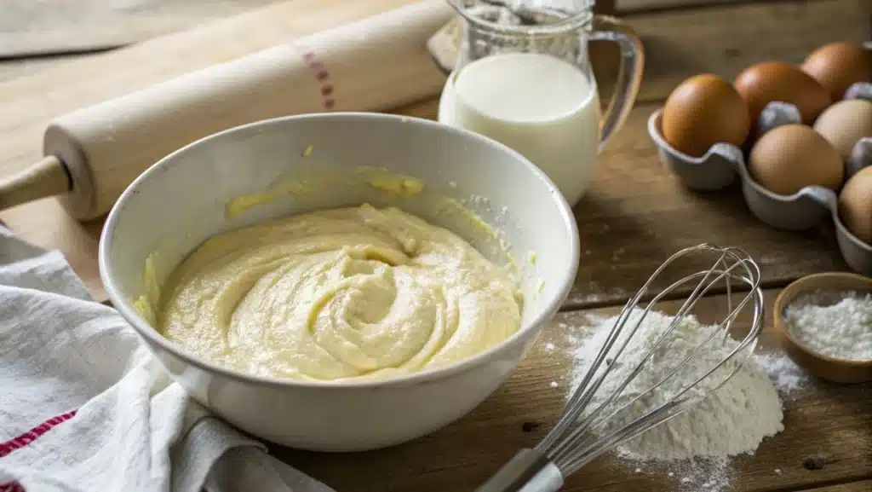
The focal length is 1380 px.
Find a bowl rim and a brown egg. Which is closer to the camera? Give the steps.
Bowl rim: pixel (335, 384), depth ~ 59.8 cm
Brown egg: pixel (794, 160), depth ~ 80.8 cm
Depths: 59.8 < 80.8
Closer to the camera: bowl rim
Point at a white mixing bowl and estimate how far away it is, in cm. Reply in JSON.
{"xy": [340, 151], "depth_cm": 77.3}
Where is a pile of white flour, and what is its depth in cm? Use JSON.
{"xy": [697, 424], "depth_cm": 68.8}
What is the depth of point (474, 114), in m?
0.81
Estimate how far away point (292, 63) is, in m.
0.89
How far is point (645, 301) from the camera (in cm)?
77.7
